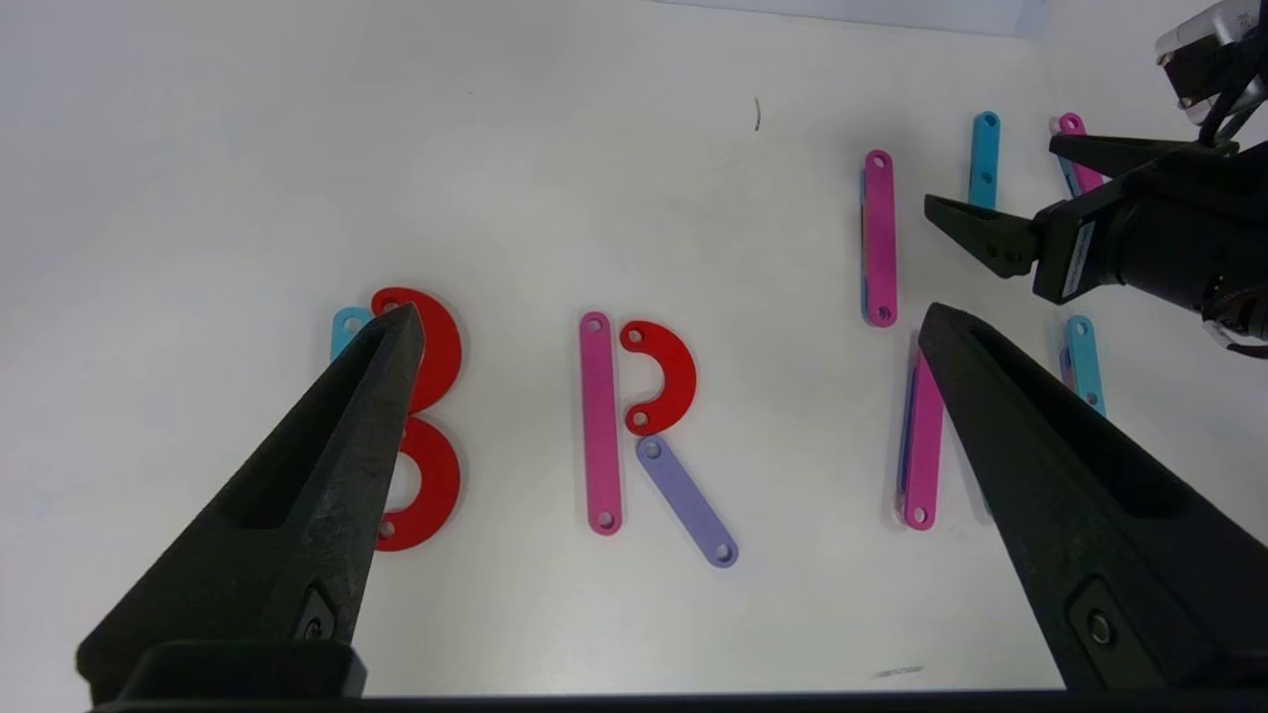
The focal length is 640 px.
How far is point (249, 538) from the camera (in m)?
0.074
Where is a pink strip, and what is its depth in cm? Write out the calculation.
Pixel: (596, 328)
Edge pixels: (595, 312), (606, 534)
Size in the image = sqrt((606 - 595)**2 + (534 - 312)**2) = 222 px
Physical size ~ 13.0 cm
Distance = focal length * physical size / size in the image = 640 * 13.0 / 222 = 37.5 cm
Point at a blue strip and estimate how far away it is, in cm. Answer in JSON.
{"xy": [984, 161], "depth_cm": 48.0}
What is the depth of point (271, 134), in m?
0.379
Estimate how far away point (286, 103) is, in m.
0.385
